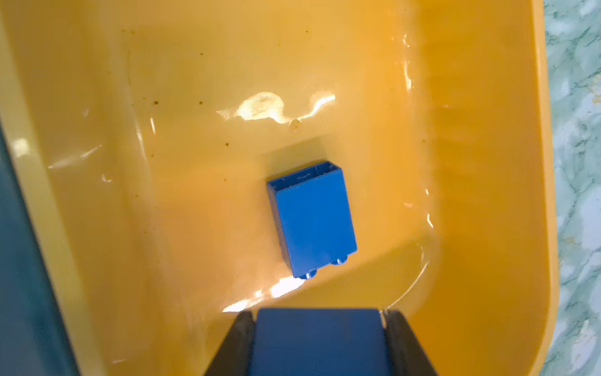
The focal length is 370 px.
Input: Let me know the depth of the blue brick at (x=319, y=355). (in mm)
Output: It's about 83 millimetres away.
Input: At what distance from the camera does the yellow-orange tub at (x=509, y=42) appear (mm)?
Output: Estimated at 132 millimetres.
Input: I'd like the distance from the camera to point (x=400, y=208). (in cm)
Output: Point (x=400, y=208) sits about 19.7 centimetres away.
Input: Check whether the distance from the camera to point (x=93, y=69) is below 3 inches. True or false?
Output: false
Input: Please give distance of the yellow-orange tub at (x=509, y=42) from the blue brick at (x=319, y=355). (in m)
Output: Approximately 0.124 metres.
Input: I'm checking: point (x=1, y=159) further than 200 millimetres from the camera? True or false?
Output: false
